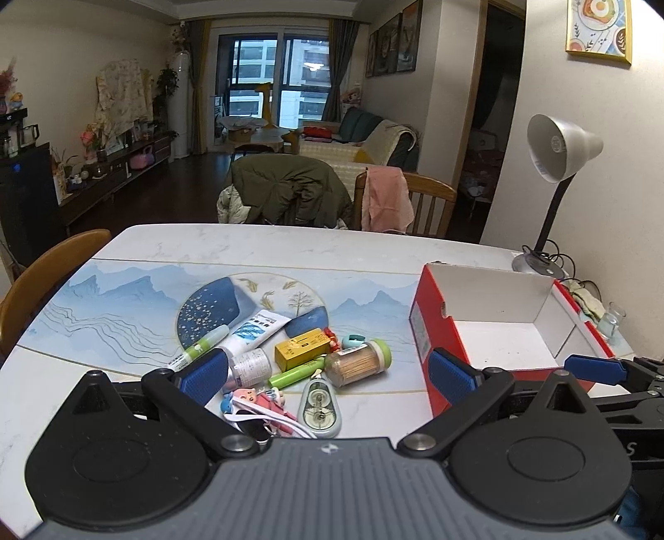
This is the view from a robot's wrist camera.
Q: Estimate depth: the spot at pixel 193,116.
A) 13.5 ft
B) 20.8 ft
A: A
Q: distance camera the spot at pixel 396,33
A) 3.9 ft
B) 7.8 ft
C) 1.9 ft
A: B
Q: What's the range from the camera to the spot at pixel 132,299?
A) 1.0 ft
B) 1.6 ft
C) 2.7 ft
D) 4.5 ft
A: B
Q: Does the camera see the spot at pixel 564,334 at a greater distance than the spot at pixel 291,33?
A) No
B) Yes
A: A
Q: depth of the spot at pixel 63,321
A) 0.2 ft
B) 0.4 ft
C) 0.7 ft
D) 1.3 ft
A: D
